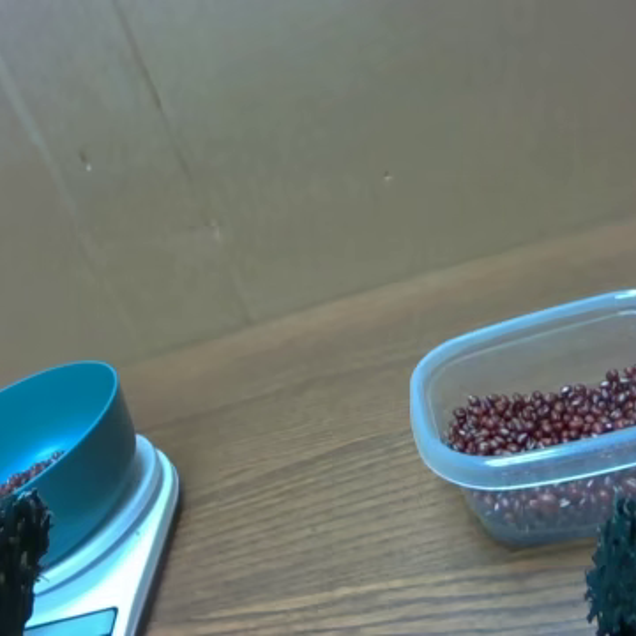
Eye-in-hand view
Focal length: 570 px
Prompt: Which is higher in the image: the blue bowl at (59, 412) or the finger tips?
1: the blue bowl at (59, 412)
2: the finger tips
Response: 1

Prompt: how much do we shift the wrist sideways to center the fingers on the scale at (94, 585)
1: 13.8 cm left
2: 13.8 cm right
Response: 1

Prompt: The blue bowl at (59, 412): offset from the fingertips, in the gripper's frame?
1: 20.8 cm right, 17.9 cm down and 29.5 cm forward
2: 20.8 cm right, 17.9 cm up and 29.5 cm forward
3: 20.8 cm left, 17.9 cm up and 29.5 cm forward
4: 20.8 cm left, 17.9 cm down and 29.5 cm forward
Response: 4

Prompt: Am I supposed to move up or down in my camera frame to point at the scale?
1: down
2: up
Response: 1

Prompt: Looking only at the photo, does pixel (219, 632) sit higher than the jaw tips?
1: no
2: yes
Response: 1

